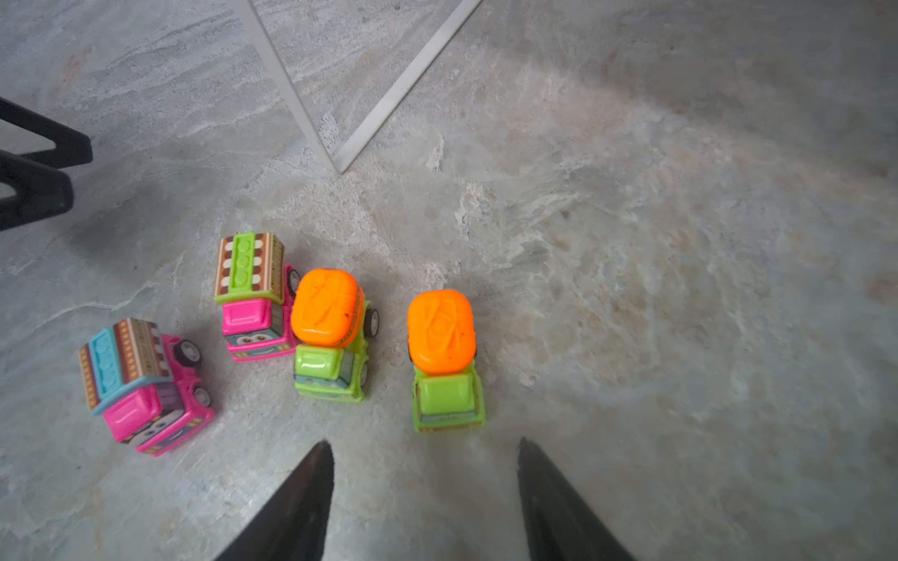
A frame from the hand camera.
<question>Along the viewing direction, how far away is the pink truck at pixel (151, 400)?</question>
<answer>12.7 centimetres</answer>
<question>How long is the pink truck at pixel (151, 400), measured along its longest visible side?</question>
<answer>5.8 centimetres</answer>
